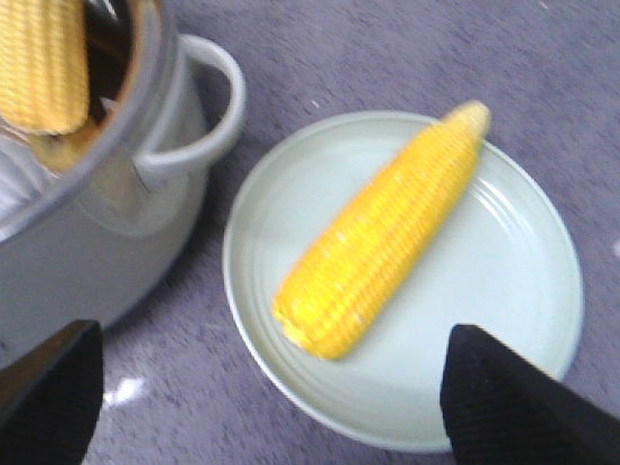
Input: If x runs from the photo's left edge rightward, is the cob's x minus the corn's x positive?
Output: No
Input: Which sideways direction, right or left, would bring the gripper nearer to the cob as the camera sees it?
Output: Left
Input: Scanning the photo bottom row first and moving up, which gets encountered later, the corn or the cob?
Output: The cob
